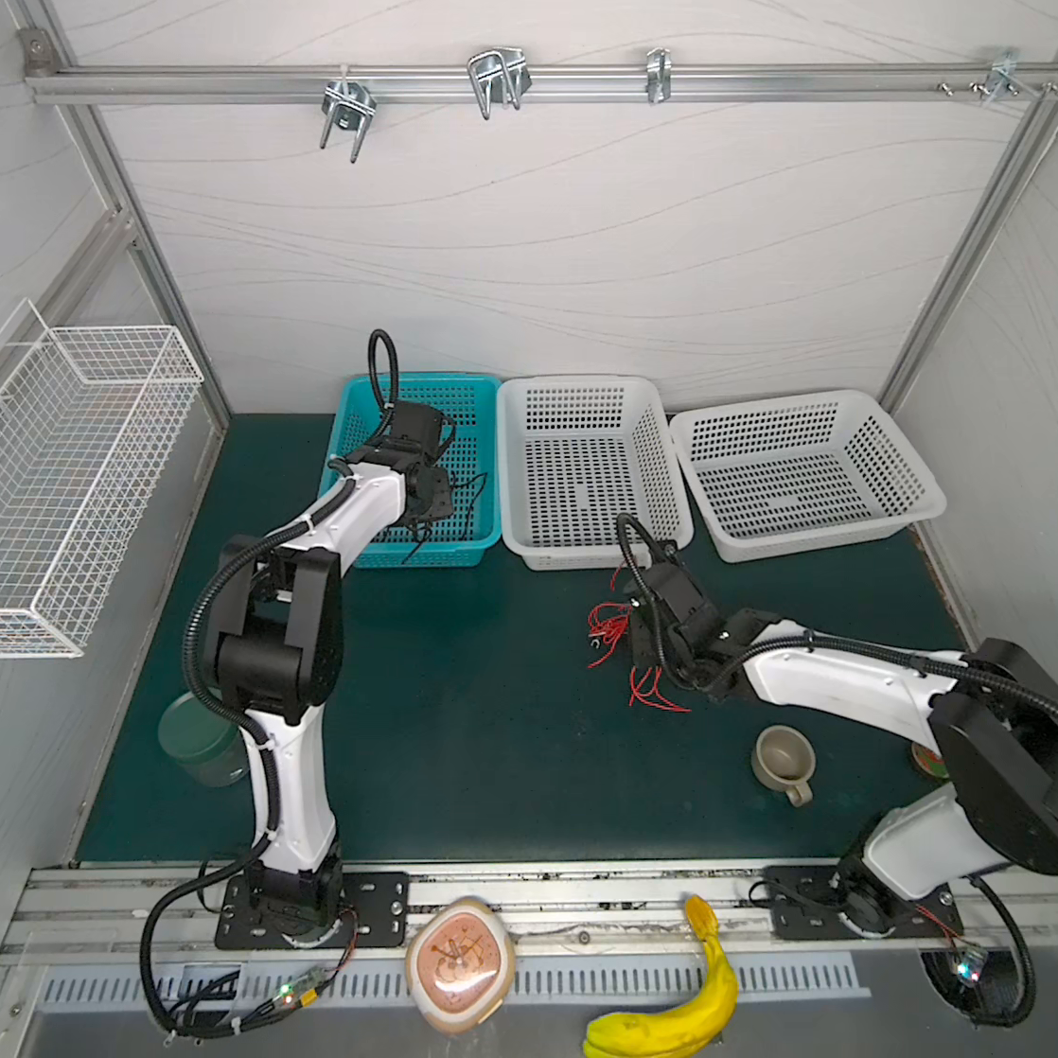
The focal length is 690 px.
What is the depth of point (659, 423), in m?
1.116
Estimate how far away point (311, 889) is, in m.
0.647
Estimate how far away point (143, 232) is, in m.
0.976
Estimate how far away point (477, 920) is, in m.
0.723
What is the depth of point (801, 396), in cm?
106.3
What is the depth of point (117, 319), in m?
0.958
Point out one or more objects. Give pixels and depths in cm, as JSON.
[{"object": "olive ceramic cup", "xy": [784, 758], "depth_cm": 85.5}, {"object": "round wooden toy face", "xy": [462, 943], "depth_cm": 70.8}]
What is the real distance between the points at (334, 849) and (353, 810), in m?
0.134
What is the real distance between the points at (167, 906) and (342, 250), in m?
0.847
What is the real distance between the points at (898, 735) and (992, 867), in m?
0.118
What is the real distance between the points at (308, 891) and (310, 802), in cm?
8.6
